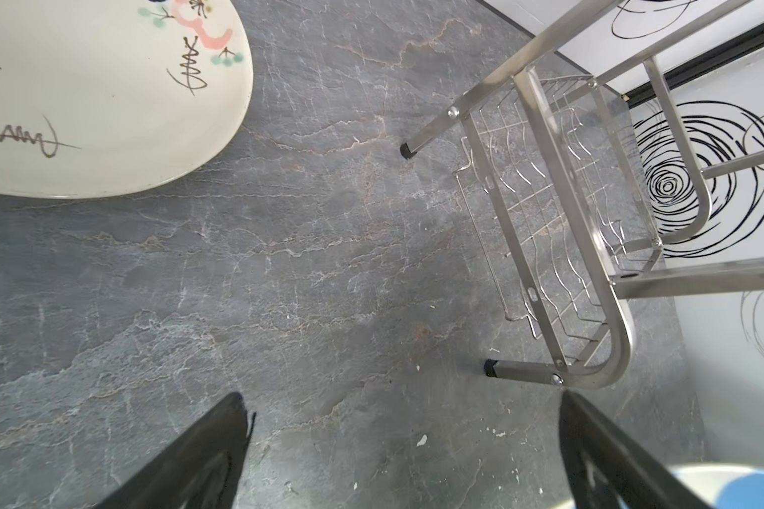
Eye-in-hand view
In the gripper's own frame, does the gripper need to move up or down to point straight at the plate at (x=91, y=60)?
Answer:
up
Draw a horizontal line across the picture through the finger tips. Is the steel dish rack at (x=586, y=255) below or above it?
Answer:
above
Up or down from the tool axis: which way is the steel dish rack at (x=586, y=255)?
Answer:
down
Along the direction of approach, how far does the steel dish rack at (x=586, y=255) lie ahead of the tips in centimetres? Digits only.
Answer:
13.4
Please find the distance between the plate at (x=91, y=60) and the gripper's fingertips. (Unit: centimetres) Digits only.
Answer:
26.9
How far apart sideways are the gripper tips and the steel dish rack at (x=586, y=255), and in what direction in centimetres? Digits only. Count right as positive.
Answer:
12.8
